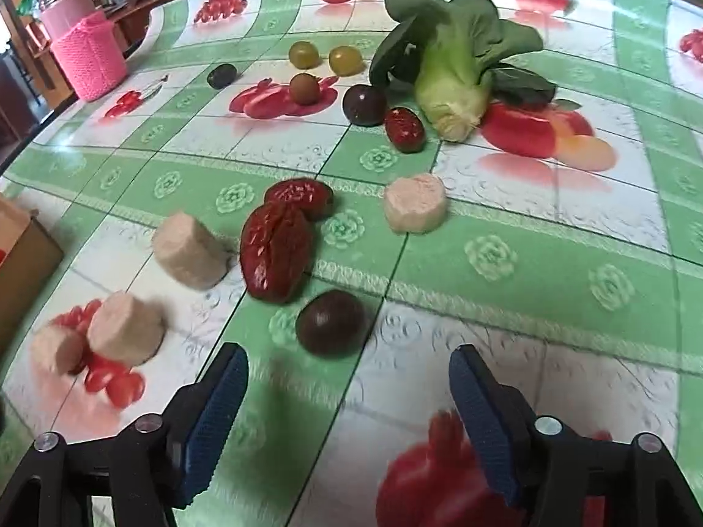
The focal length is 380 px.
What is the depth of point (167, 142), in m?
0.25
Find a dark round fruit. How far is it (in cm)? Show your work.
Pixel: (366, 107)
Opposite edges: (342, 105), (387, 105)
Size in pixels = 387 - 342 = 45 px
Real size ≈ 2.7 cm
Depth = focal length × real size / size in pixels = 380 × 2.7 / 45 = 22.8 cm
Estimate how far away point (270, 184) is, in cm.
20.1
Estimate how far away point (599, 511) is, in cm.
8.3
